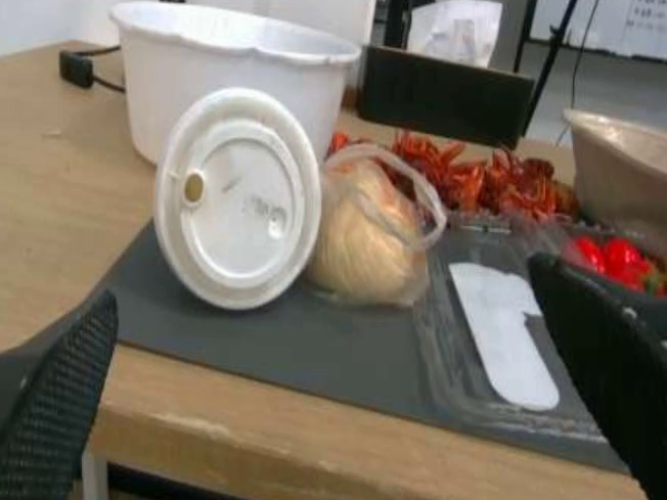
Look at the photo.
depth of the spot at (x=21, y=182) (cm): 33.9
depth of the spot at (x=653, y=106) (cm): 284.7
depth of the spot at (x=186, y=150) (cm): 23.5
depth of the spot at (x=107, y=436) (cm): 19.7
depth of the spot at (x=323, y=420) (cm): 21.5
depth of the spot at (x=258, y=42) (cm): 53.5
